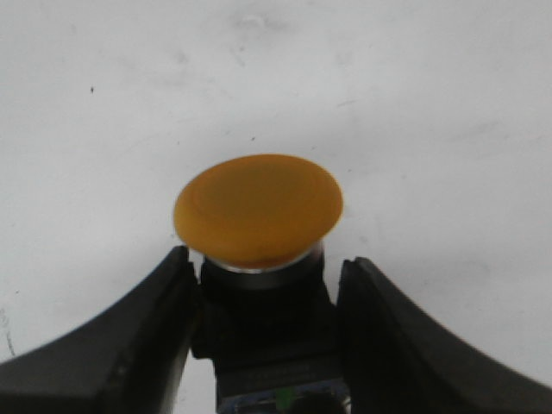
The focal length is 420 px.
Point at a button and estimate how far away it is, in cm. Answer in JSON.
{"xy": [254, 211], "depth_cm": 10.1}
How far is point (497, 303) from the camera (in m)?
0.234
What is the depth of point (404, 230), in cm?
23.3
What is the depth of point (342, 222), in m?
0.232
